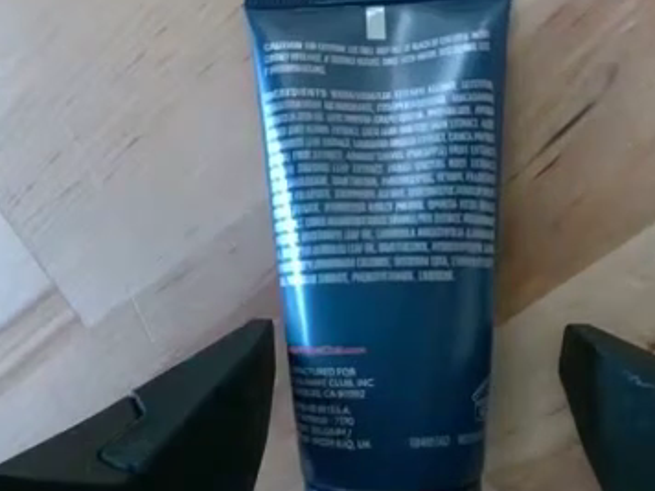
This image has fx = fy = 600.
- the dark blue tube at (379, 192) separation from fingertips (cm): 3.5
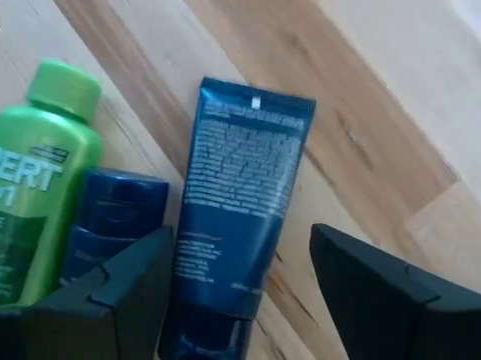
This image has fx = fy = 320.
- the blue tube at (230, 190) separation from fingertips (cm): 1.6
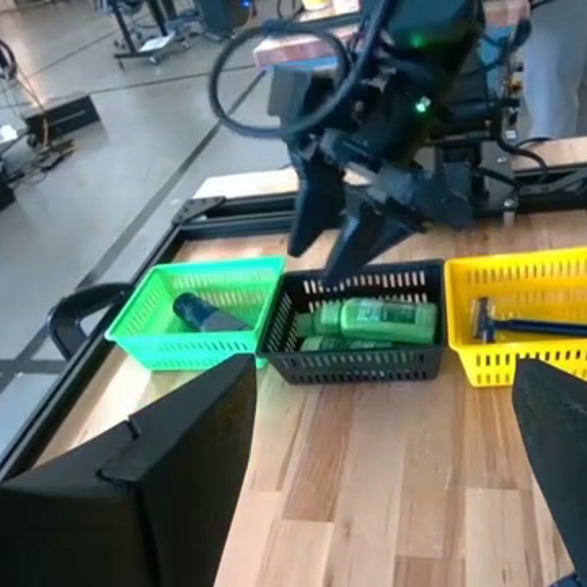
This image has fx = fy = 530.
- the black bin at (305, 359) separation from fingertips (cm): 32.4
